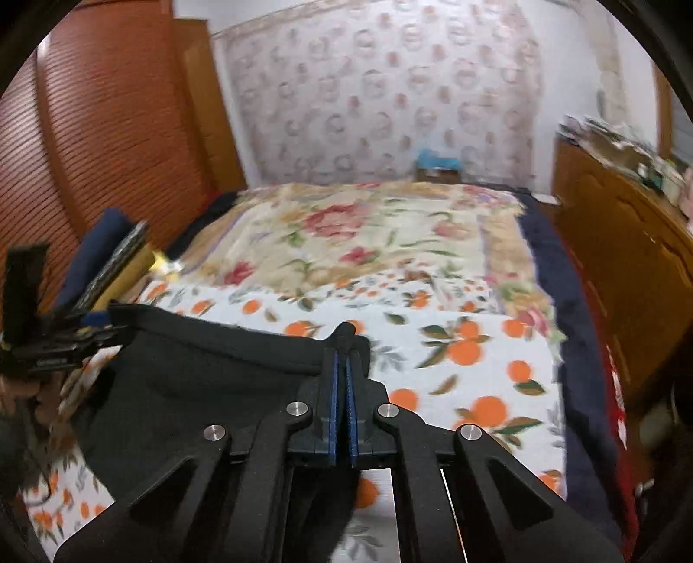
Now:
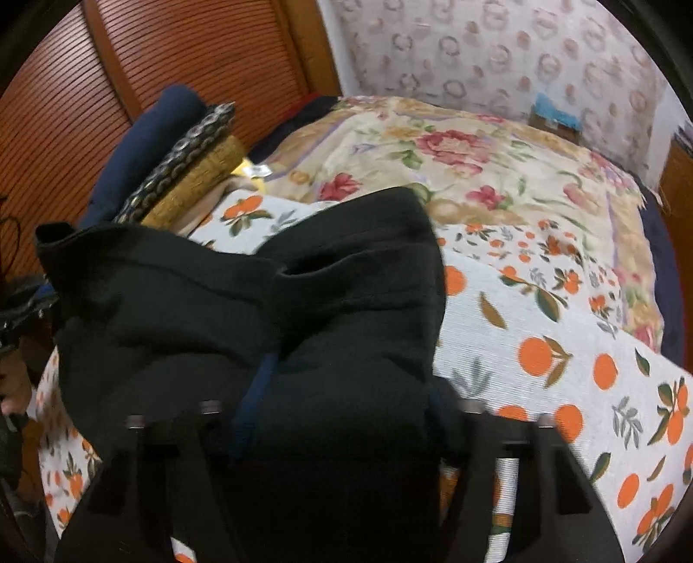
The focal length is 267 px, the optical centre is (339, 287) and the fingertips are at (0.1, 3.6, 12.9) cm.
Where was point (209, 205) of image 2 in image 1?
[138, 291]
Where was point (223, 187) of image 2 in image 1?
[144, 279]
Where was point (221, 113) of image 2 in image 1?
[139, 229]
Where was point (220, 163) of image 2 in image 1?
[141, 263]
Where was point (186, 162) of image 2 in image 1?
[121, 263]
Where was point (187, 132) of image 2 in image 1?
[120, 243]
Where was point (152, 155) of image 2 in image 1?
[100, 257]
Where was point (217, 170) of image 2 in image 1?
[139, 269]
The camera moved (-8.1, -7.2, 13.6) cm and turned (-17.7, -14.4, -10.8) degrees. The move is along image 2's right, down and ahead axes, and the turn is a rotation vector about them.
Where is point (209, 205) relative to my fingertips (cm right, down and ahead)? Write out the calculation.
In image 1: (138, 291)
Lens distortion: too large to triangulate
Depth by eye ~ 24.8 cm
Right of the camera ~ -13.6 cm
Down from the camera ~ -8.6 cm
From the fingertips = (right, down, depth) - fingertips = (-13.6, -8.6, 24.8) - (0.1, 3.6, 12.9) = (-13.7, -12.2, 11.9) cm
Is that point where the fingertips would close? no
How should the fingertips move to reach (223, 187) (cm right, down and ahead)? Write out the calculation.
In image 1: (144, 279)
Lens distortion: too large to triangulate
Depth by eye ~ 25.3 cm
Right of the camera ~ -12.5 cm
Down from the camera ~ -10.8 cm
From the fingertips = (right, down, depth) - fingertips = (-12.5, -10.8, 25.3) - (0.1, 3.6, 12.9) = (-12.6, -14.4, 12.4) cm
Is that point where the fingertips would close? no
